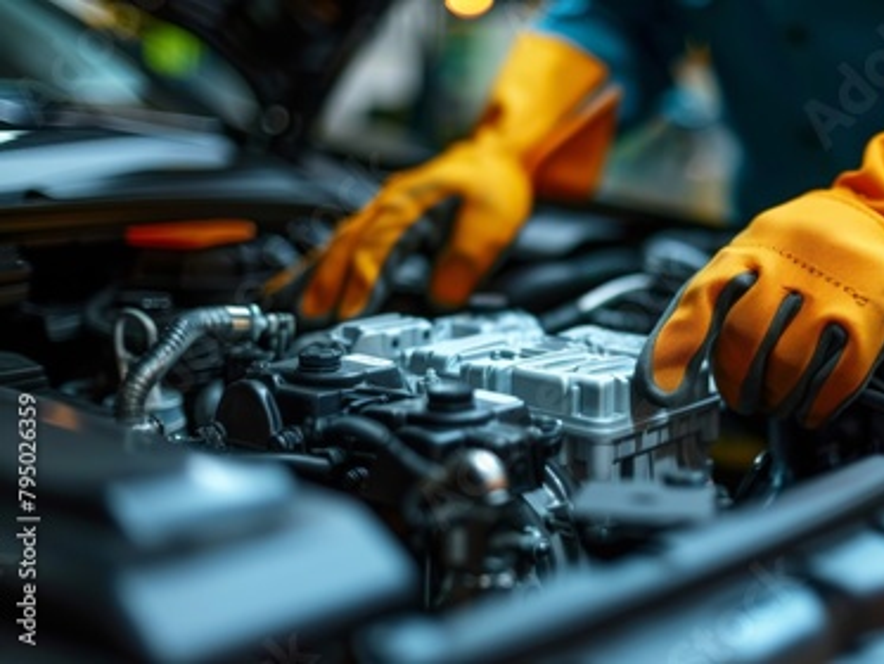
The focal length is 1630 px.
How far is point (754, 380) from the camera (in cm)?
78.4
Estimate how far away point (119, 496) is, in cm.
53.0
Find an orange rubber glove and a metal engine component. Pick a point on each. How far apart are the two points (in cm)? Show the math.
Orange rubber glove: at (866, 245), depth ≈ 78.4 cm
Metal engine component: at (553, 385), depth ≈ 76.9 cm
Difference across the image ≈ 16.4 cm
Depth difference = 78.4 − 76.9 = 1.5 cm
Total distance = √(difference across the image² + depth difference²) = √(16.4² + 1.5²) = 16.5 cm
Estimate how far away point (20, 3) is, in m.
1.040
